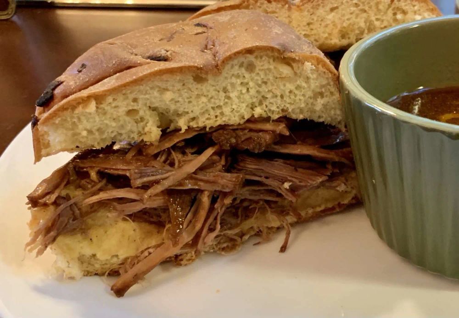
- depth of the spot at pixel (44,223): 22.5 cm
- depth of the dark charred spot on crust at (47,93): 22.8 cm
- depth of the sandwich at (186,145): 23.9 cm
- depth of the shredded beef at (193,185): 23.2 cm
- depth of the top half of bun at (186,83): 22.0 cm
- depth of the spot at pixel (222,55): 22.0 cm
